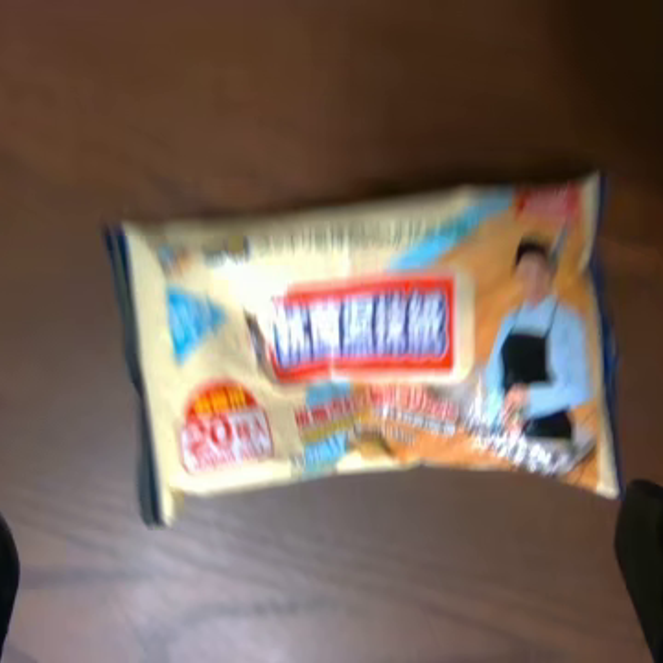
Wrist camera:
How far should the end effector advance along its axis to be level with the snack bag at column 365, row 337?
Approx. 0.154 metres.
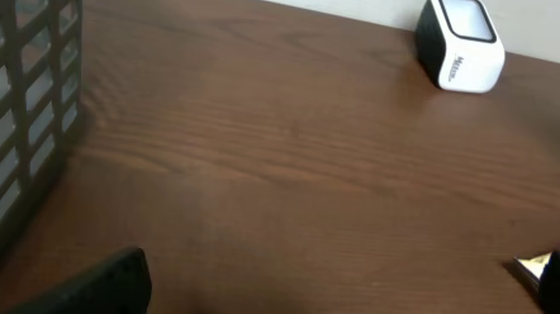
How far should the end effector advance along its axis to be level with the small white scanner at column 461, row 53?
Approx. 0.402 metres.
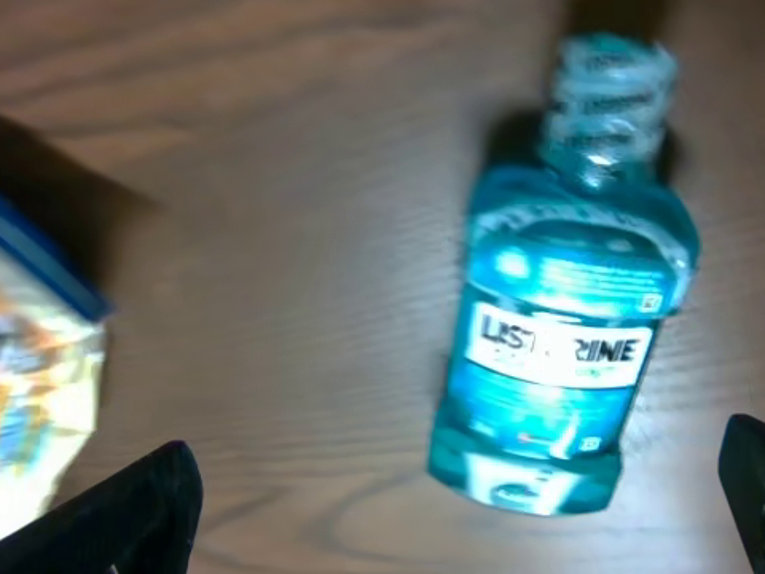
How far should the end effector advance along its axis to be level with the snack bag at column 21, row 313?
Approx. 0.084 metres.
